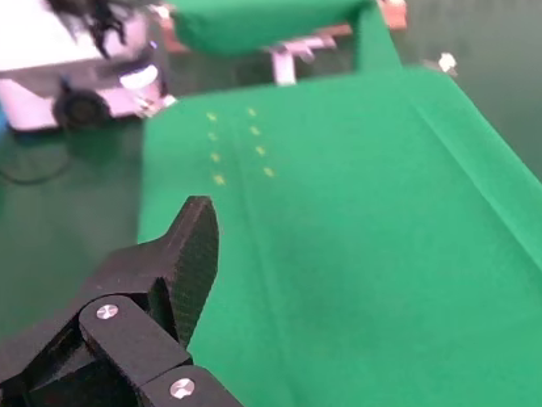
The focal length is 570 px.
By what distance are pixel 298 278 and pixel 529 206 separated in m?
0.349

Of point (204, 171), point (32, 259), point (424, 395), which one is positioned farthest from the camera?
point (32, 259)

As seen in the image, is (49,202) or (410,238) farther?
(49,202)

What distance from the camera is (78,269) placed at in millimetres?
1707

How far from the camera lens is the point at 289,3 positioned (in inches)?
60.52

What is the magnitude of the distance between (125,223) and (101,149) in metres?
0.451

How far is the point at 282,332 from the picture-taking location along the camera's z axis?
0.691 metres

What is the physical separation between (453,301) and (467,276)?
4.6 centimetres

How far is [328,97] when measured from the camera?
1.092m

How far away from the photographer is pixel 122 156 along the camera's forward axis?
6.898 feet

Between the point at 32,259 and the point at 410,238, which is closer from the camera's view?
the point at 410,238

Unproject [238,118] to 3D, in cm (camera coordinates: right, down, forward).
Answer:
(-5.7, -15.9, 108.6)

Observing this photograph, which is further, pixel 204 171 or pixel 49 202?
pixel 49 202

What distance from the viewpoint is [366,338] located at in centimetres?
66.4

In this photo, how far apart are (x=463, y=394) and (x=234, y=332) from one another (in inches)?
10.77

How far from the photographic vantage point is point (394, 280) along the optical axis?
72.5 centimetres

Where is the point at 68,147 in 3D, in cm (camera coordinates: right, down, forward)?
(-71.9, -20.5, 220.3)

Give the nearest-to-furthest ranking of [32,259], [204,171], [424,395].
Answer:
[424,395], [204,171], [32,259]

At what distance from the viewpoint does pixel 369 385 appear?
61.8cm

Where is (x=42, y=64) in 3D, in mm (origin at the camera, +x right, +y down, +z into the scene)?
(-813, -504, 2198)

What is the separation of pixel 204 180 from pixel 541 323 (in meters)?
0.556

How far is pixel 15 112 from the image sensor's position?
2305 mm

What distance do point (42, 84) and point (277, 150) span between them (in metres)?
1.555
